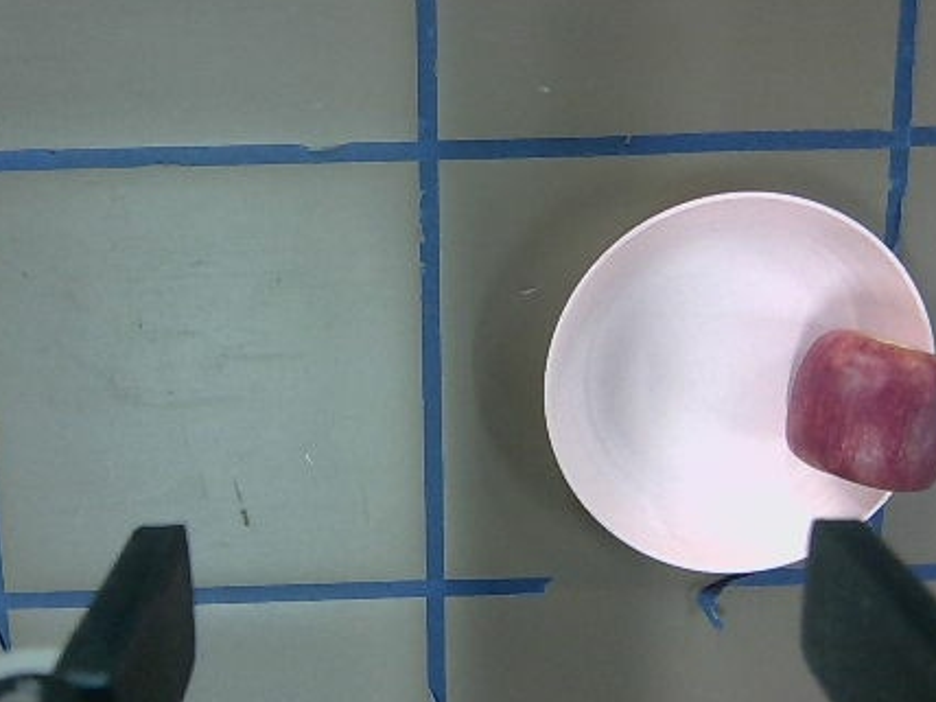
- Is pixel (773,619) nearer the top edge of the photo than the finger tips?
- no
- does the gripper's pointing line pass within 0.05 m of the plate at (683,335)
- no
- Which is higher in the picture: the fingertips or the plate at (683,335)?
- the plate at (683,335)
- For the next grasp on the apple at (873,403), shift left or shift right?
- right
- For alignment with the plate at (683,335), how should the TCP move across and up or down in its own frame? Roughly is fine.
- 0.12 m to the right / 0.06 m down
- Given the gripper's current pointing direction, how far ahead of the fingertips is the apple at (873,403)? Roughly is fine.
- 0.31 m
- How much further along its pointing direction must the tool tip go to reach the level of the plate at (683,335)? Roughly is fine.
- 0.37 m
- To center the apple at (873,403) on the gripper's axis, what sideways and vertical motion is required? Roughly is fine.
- 0.19 m to the right / 0.07 m down
